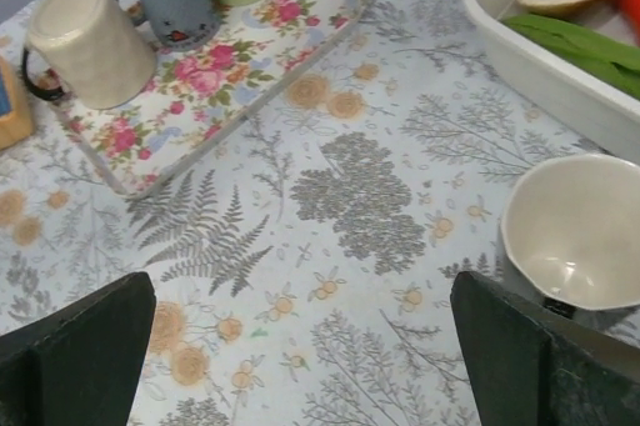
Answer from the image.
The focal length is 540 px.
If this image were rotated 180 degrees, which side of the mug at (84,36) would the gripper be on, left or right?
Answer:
Left
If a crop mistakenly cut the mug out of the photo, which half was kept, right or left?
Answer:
Right
